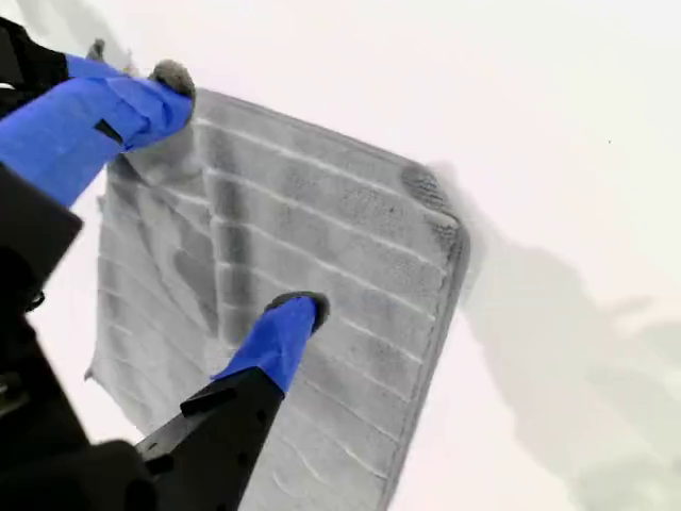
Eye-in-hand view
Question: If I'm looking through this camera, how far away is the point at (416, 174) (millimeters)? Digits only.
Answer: 200

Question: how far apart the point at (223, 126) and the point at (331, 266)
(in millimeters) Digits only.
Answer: 95

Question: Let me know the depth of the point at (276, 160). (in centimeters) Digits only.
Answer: 24.0

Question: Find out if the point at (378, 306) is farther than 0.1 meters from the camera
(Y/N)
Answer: Y

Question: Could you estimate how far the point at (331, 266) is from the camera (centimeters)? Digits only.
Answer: 23.7

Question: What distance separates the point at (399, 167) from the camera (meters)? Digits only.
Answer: 0.203

